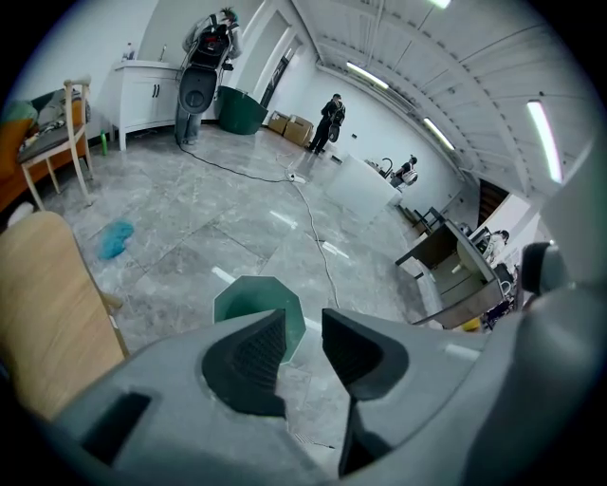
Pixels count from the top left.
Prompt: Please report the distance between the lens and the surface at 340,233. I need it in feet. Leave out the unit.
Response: 4.3

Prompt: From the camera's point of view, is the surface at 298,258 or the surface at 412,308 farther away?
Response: surface at 412,308

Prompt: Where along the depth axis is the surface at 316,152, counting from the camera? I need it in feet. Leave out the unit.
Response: 11.7

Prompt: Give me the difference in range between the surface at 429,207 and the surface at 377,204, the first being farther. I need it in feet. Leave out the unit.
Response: 8.8

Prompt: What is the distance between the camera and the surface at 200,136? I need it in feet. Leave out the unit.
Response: 4.5

